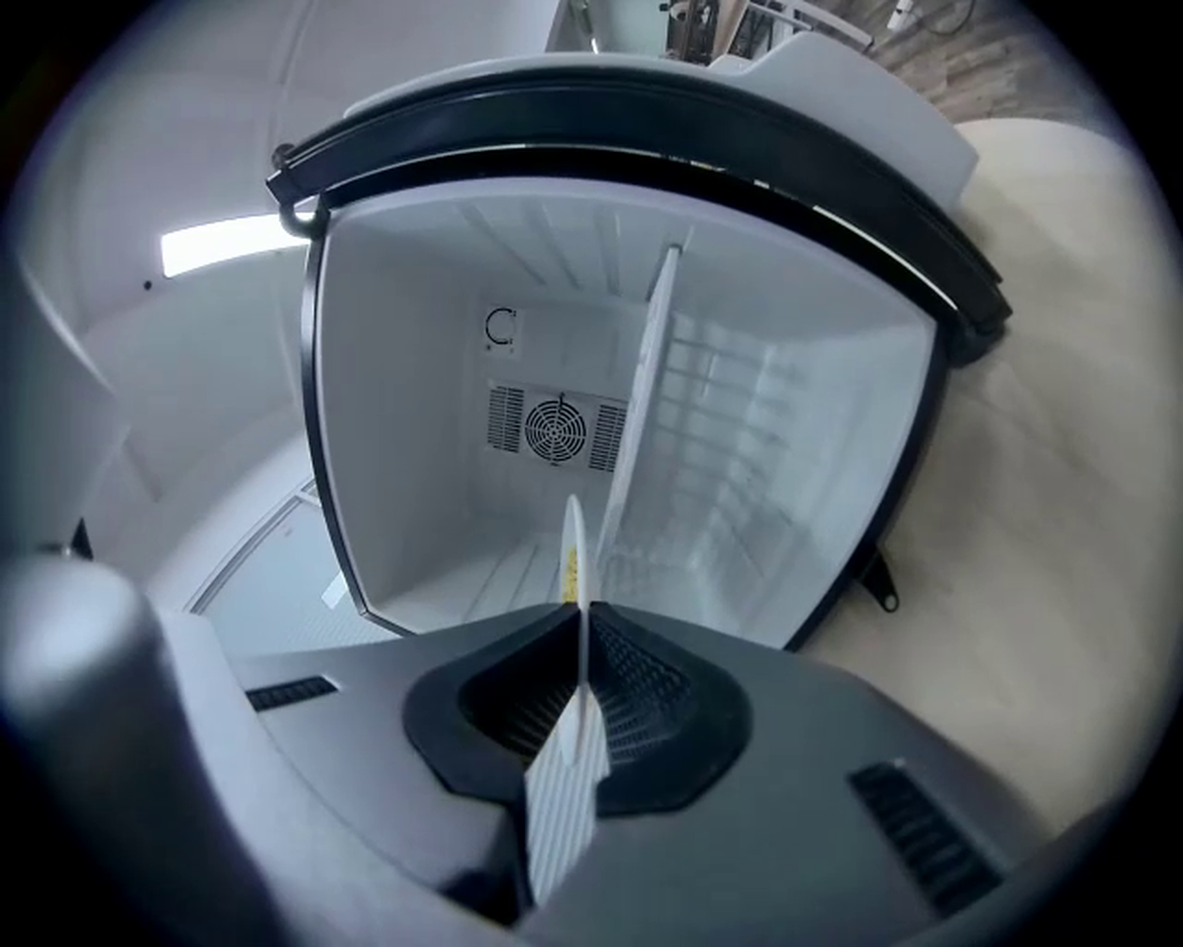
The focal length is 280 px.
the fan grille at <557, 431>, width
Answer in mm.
About 84 mm

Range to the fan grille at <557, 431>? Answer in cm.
About 35.2 cm

